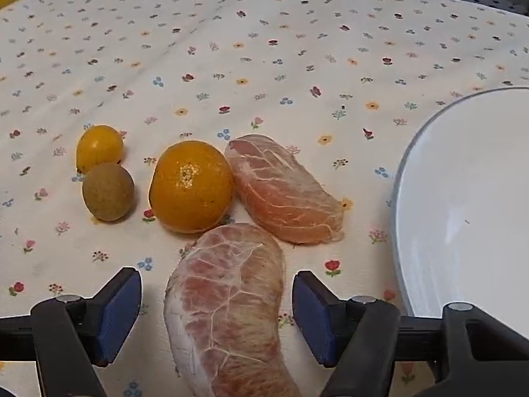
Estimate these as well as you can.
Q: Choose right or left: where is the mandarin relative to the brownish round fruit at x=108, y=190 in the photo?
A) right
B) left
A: A
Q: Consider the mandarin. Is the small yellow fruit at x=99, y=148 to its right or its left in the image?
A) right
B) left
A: B
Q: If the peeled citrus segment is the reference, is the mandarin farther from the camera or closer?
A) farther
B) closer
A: A
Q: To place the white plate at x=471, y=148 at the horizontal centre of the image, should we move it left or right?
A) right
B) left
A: B
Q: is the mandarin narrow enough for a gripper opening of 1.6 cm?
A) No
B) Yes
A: A
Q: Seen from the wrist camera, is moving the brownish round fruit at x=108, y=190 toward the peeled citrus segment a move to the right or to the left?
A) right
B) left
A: A
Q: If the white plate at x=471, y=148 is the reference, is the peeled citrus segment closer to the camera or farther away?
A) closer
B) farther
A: A
